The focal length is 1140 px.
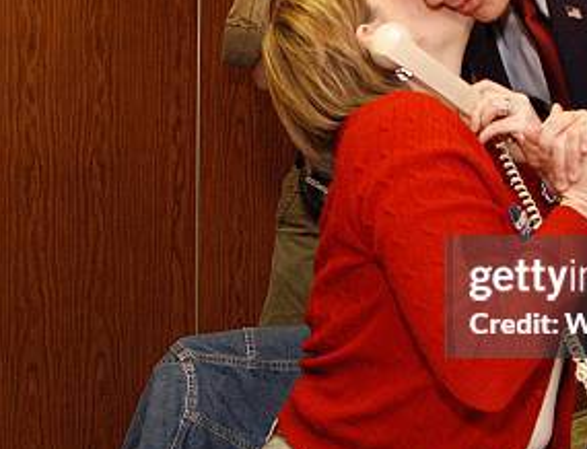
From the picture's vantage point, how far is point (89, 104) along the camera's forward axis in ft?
9.00

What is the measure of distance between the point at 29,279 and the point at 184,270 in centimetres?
45

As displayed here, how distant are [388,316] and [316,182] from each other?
128 centimetres

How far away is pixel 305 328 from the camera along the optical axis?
1.41 m

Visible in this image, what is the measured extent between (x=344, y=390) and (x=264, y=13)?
156 cm

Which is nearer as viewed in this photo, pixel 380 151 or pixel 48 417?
pixel 380 151

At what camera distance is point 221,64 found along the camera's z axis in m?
2.97

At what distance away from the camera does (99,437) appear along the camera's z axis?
9.52 ft

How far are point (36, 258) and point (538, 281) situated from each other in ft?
5.60

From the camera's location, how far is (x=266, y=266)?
3191 mm

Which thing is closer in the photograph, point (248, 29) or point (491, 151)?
point (491, 151)

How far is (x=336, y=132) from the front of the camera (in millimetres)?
1423

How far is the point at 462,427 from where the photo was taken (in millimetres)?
1276

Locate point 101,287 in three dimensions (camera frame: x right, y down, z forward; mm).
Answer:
(-470, 152, 2844)

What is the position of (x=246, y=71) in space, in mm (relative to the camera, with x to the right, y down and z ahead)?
(-126, -407, 3011)

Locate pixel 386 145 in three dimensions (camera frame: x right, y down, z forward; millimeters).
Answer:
(102, -87, 1246)

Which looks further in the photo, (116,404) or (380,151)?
(116,404)

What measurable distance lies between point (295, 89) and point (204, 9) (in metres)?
1.58

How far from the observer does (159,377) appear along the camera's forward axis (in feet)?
4.18

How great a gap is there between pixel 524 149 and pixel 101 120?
60.9 inches

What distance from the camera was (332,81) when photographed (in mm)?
1388
